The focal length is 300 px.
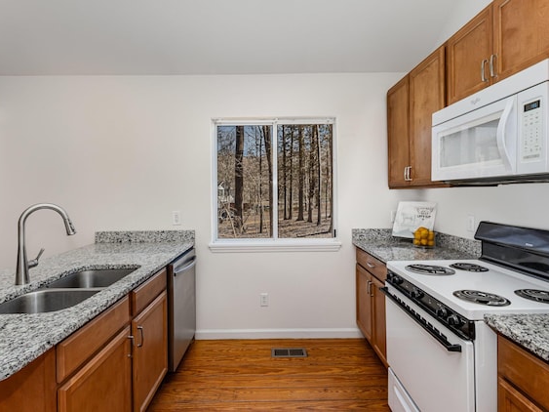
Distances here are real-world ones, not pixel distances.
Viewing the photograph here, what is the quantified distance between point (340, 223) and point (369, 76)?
1.40 meters

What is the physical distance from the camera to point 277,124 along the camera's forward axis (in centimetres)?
293

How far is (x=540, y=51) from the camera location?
4.22 feet

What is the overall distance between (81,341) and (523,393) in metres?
1.53

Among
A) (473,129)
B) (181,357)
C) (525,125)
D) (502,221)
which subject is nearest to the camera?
(525,125)

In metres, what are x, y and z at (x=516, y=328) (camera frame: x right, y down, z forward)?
(0.81, 0.41, 1.01)

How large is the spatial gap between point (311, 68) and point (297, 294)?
210 cm

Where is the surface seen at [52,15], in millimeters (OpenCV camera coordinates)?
(-1694, -1451, 2276)

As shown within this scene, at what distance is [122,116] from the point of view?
110 inches

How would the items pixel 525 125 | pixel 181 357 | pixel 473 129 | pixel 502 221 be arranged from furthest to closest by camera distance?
pixel 181 357 → pixel 502 221 → pixel 473 129 → pixel 525 125

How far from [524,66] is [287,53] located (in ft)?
5.76

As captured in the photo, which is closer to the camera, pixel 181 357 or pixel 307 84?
pixel 181 357

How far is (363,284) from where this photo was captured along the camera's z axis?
2620 mm

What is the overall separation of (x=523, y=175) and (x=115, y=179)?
2.96 meters

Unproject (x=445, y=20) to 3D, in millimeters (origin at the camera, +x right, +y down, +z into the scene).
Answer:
(1333, -1444, 2371)

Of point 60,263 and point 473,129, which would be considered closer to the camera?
point 473,129

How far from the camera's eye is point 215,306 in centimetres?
285

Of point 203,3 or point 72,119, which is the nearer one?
point 203,3

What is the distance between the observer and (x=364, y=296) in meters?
2.59

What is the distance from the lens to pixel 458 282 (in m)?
1.52

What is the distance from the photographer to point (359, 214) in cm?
288

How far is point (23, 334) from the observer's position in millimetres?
948

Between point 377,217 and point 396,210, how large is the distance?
0.18 meters
